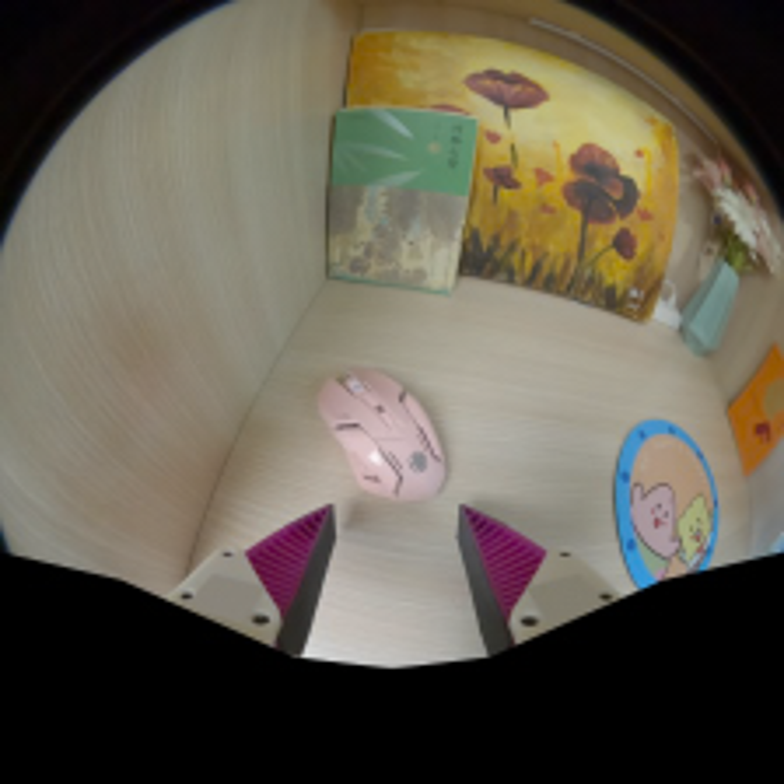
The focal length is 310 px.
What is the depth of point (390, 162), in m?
0.28
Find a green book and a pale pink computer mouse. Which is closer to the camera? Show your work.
Green book: pixel (400, 176), depth ≈ 28.7 cm
Pale pink computer mouse: pixel (393, 449), depth ≈ 19.5 cm
Compare the depths: 19.5 < 28.7
Closer: pale pink computer mouse
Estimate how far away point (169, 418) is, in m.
0.15
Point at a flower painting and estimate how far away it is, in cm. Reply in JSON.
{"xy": [575, 190], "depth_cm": 27.4}
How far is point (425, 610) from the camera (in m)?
0.16
